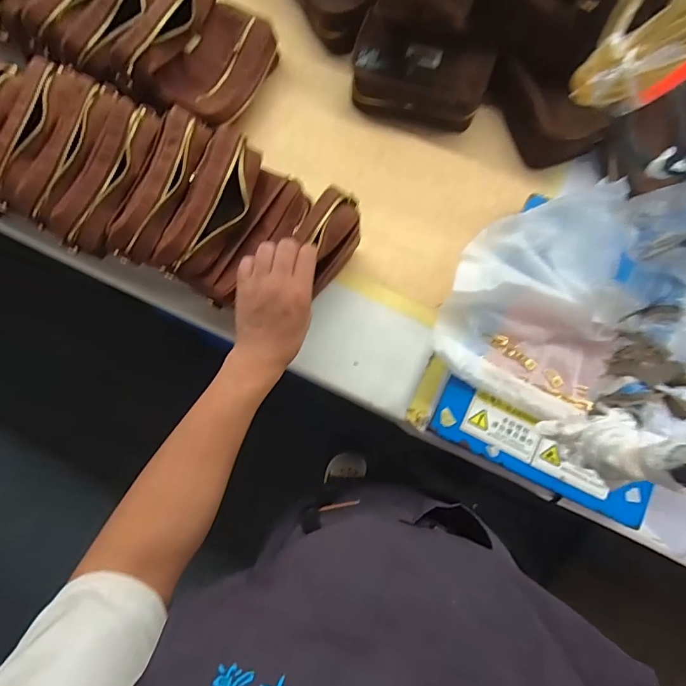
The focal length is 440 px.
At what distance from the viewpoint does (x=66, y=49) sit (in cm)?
57.6

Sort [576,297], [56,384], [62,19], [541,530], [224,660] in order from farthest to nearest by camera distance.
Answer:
1. [56,384]
2. [541,530]
3. [62,19]
4. [576,297]
5. [224,660]

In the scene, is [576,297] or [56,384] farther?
[56,384]

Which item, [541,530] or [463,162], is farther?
[541,530]

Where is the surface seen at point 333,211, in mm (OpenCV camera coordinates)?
(-11, -150, 501)

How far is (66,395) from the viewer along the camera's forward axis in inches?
59.88

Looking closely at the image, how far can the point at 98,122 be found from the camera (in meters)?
0.535

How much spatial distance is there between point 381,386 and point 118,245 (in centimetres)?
36.9

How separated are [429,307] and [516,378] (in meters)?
0.145

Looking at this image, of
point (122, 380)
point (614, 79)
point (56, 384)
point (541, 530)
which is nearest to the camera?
point (614, 79)

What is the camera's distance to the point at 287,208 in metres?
0.551

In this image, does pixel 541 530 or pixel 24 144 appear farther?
pixel 541 530

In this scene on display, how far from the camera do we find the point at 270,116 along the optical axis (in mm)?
635

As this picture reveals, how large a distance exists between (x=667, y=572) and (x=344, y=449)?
775mm

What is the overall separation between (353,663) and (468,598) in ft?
0.344

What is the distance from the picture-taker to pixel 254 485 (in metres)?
1.159

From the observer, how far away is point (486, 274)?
531 millimetres

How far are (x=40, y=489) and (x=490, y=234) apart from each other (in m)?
1.661

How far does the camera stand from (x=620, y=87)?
12.04 inches

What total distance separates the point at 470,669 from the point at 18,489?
1.671 metres

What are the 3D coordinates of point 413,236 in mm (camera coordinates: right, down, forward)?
(100, -151, 617)

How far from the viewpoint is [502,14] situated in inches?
22.19

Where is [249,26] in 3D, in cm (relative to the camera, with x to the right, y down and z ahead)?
(-13.4, -45.2, 62.6)
